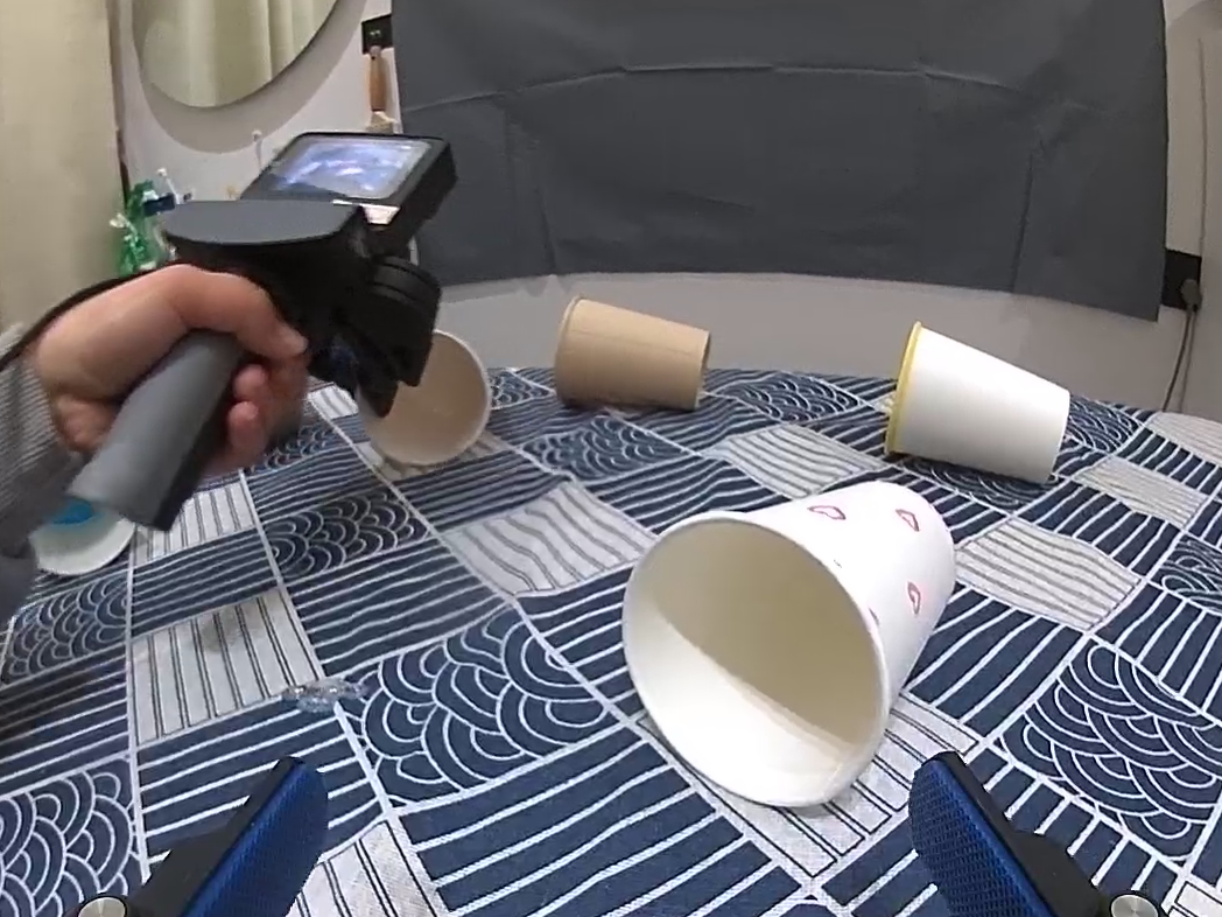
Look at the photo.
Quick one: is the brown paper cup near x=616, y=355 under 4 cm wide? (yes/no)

No.

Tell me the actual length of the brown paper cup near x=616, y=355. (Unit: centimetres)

8.9 cm.

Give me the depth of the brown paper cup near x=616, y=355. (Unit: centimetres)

42.1 cm.

